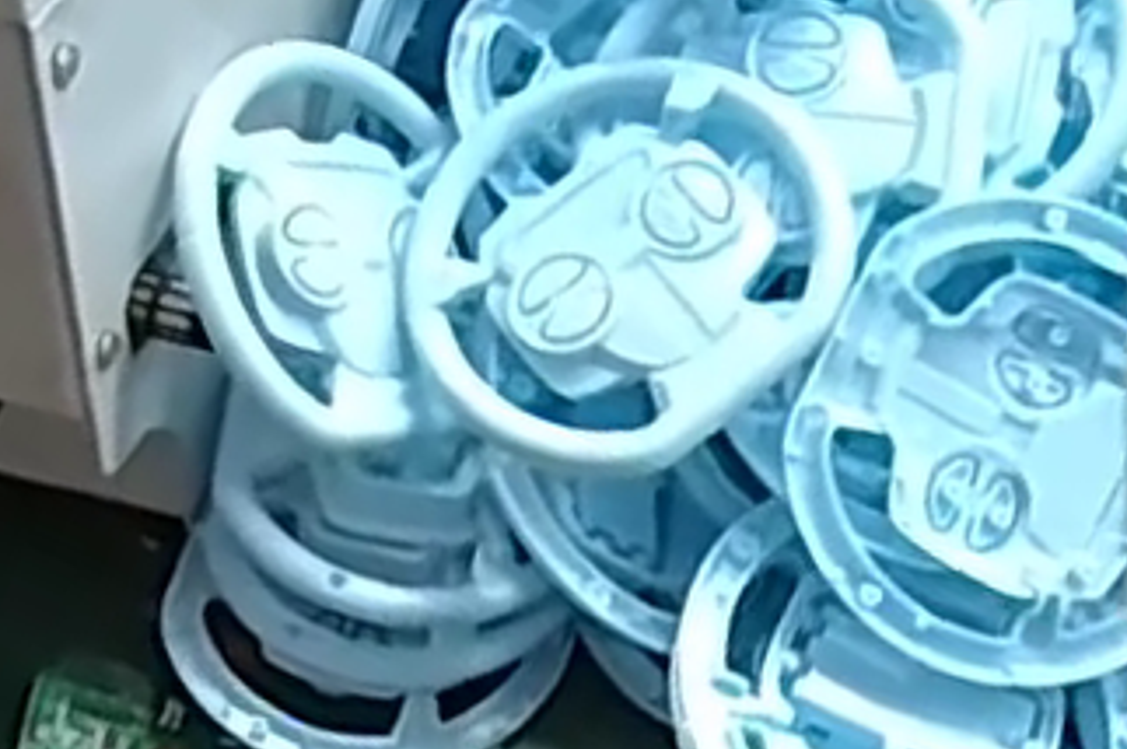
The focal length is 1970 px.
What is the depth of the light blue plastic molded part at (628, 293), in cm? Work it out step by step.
Edge pixels: (402, 260), (858, 260)
Actual size ~ 10.7 cm
Apparent size = 858 - 402 = 456 px
Depth = focal length * actual size / apparent size = 1970 * 10.7 / 456 = 46.2 cm
